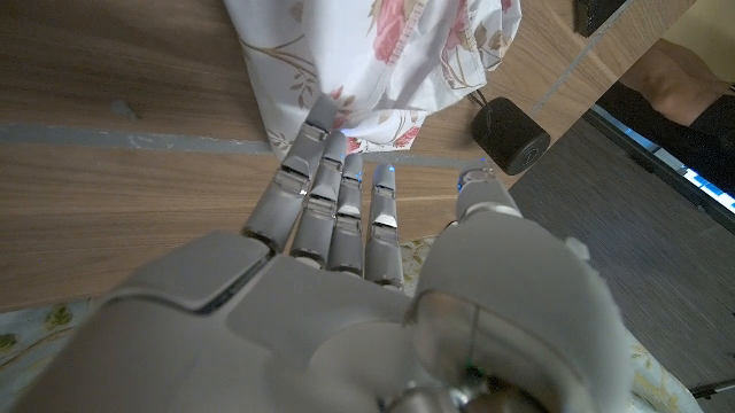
what depth is the black speaker near (512,135) at
A. 844 mm
B. 1805 mm
C. 185 mm
D. 395 mm
=> D
Are the camera and the point at (260,150) separated by more than 400 mm?
A. No
B. Yes
=> A
What's the depth of the point at (80,61) in this frame?
A. 380 mm
B. 191 mm
C. 96 mm
=> B
please estimate depth for the point at (667,271)
A. 1288 mm
B. 698 mm
=> A
How much is the distance from the point at (200,178) to the point at (557,219)?
A. 1239 mm
B. 1873 mm
C. 819 mm
=> B
How far does the camera sit from the point at (200,178)?
A. 127 mm
B. 82 mm
C. 300 mm
D. 195 mm
=> C
Find the distance between the point at (643,139) and the camera.
A. 686 mm
B. 2492 mm
C. 1307 mm
D. 360 mm
=> C
How much extra depth does the point at (557,219) have over the point at (115,103)?
A. 1370 mm
B. 2243 mm
=> A
